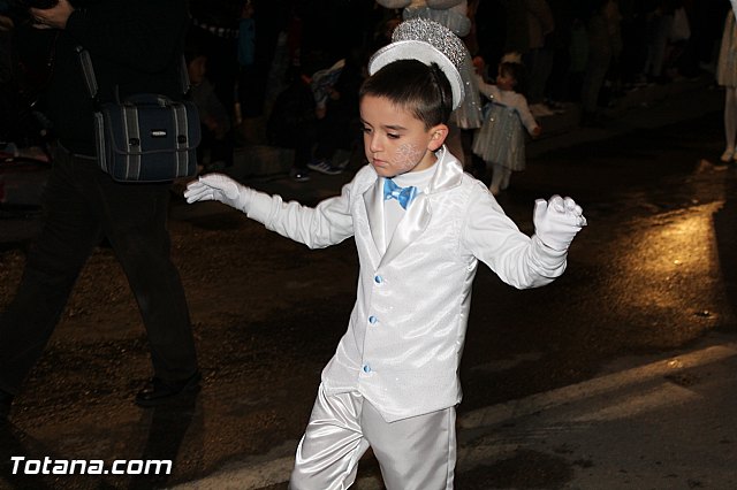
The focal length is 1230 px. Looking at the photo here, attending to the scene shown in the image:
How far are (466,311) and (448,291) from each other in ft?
0.34

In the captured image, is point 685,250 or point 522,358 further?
point 685,250

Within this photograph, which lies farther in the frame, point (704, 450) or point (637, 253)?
point (637, 253)

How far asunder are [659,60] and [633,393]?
1354 centimetres

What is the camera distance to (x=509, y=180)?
11.1 metres

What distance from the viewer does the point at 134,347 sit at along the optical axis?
6117 mm

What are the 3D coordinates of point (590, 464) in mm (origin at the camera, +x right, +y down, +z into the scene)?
(894, 884, 4945)

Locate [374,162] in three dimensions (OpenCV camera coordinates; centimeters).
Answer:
(2, -24, 360)

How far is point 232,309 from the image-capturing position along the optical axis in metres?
6.83

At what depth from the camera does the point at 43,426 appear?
5.16m

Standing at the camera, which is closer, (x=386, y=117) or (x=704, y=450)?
(x=386, y=117)

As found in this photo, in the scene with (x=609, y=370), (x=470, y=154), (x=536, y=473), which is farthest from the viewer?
(x=470, y=154)

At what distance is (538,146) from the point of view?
13297 mm

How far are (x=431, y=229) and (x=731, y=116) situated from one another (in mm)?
9367

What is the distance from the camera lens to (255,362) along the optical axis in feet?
19.7

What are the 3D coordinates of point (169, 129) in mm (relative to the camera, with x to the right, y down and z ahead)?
(-807, -470, 4980)

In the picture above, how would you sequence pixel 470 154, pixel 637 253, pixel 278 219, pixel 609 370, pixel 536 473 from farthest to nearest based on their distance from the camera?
pixel 470 154
pixel 637 253
pixel 609 370
pixel 536 473
pixel 278 219

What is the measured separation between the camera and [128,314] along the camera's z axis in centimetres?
663

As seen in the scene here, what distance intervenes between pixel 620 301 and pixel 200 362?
2.64 metres

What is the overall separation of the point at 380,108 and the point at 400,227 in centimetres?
36

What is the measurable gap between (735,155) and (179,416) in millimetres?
8529

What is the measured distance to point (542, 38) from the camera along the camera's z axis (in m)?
14.0

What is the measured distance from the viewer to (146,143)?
194 inches
